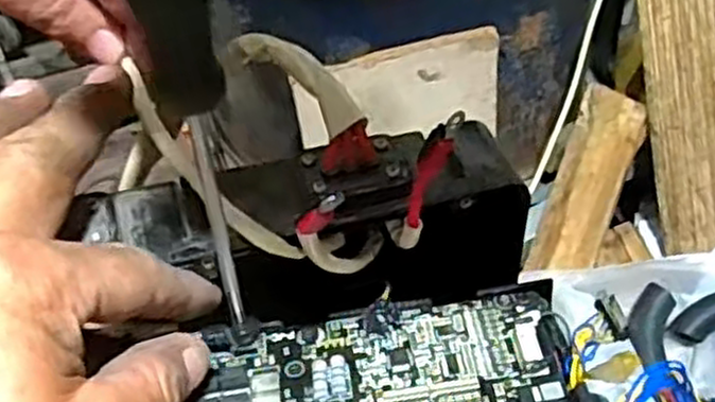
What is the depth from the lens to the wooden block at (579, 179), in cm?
106.0
